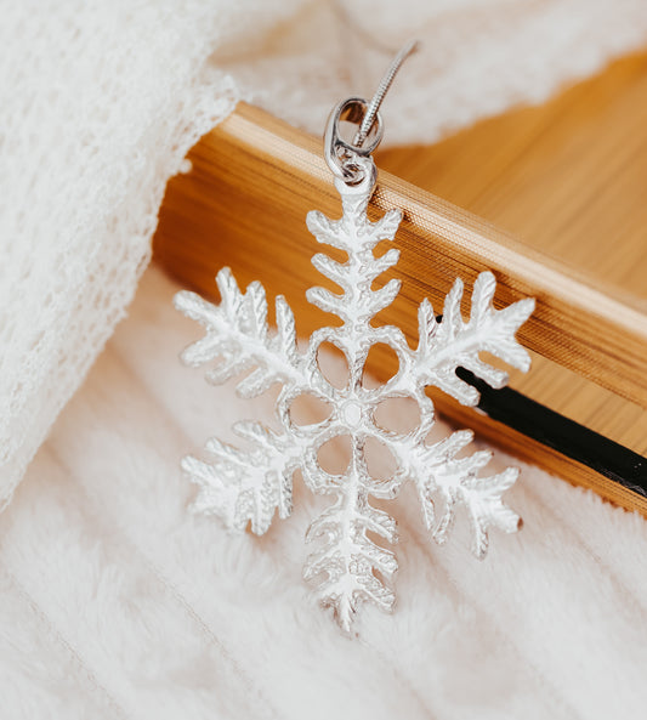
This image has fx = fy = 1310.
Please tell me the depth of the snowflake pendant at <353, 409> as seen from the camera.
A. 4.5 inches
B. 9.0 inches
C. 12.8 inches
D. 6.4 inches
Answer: A.
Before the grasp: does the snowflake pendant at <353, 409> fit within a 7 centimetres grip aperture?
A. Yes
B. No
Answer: A.
